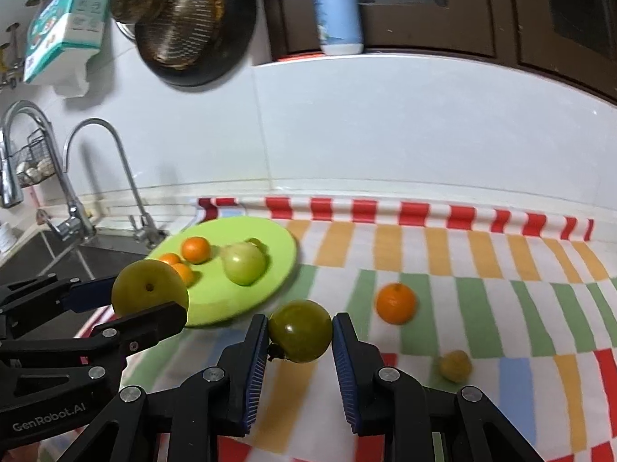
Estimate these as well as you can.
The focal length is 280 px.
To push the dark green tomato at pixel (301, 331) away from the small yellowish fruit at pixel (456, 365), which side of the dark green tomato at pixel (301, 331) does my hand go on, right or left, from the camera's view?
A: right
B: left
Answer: A
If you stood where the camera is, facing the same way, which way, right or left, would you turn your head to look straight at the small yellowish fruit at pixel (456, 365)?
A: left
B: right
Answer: B
